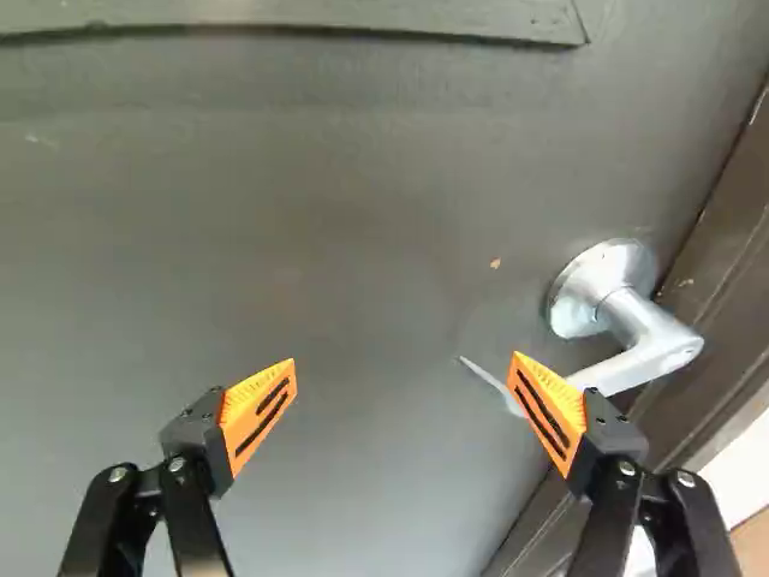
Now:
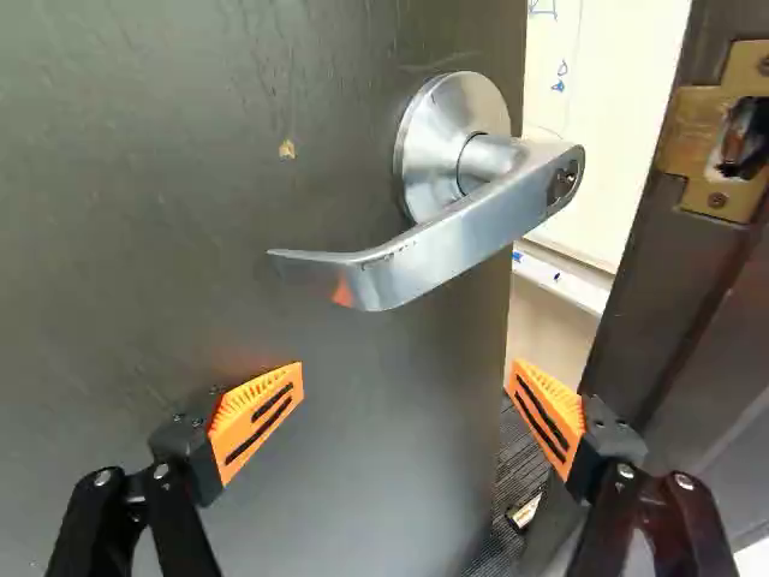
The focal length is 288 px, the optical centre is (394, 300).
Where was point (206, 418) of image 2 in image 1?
moved
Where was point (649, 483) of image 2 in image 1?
on the gripper
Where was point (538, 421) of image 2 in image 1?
on the gripper
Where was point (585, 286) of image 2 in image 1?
hidden
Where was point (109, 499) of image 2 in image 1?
on the gripper
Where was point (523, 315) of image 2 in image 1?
hidden
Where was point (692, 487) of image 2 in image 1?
on the gripper
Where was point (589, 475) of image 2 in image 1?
on the gripper
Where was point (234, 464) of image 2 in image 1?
moved
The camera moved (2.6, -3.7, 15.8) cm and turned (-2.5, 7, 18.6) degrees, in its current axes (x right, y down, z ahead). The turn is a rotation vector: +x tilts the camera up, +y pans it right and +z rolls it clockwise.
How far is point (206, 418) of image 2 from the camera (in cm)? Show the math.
Same point in image 1: it moved, so can't triangulate
Estimated depth ≈ 12.3 cm
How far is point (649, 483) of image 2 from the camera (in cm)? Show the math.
Same point in image 1: it moves with the camera, so can't triangulate
Estimated depth ≈ 10.3 cm
